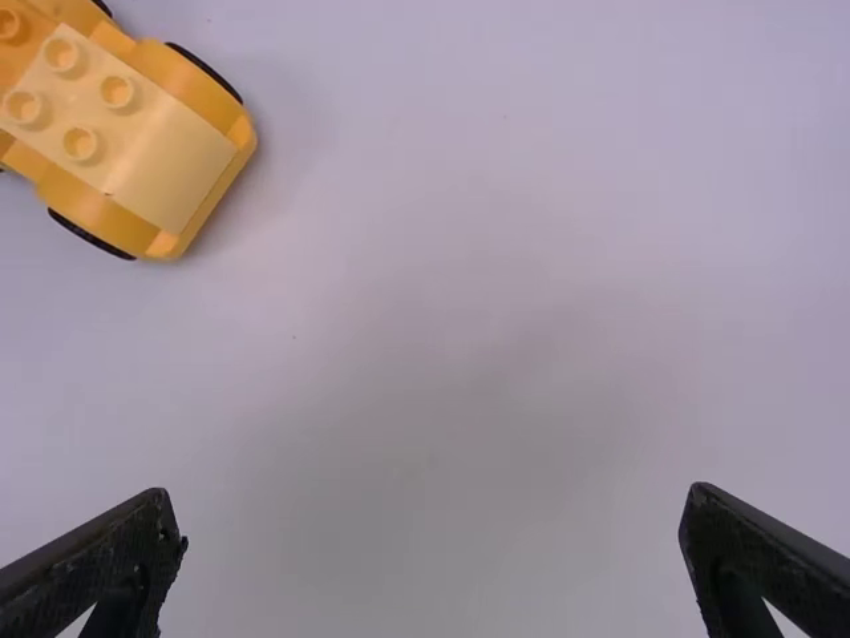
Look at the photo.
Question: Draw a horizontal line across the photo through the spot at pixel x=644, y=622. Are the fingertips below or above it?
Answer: above

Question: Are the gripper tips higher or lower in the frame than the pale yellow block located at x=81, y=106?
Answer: lower

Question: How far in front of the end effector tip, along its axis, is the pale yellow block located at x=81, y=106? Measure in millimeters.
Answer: 72

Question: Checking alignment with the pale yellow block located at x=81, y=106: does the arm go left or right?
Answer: left

